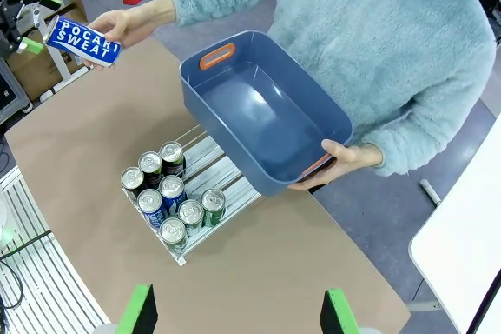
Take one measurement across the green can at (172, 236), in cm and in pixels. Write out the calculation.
Physical size ≈ 4.8 cm
Edge pixels: (163, 241), (185, 230)
Size in the image = √((185 − 163)² + (241 − 230)²) = 25 px
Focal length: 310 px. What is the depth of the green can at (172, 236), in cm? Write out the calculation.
Distance from the camera = focal length × physical size ÷ size in the image = 310 × 4.8 ÷ 25 = 59.5 cm
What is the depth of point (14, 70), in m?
1.459
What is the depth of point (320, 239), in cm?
77.2
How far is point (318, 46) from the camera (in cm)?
58.2
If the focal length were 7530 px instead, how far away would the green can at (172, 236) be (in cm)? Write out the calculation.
Distance from the camera = focal length × physical size ÷ size in the image = 7530 × 4.8 ÷ 25 = 1445.8 cm
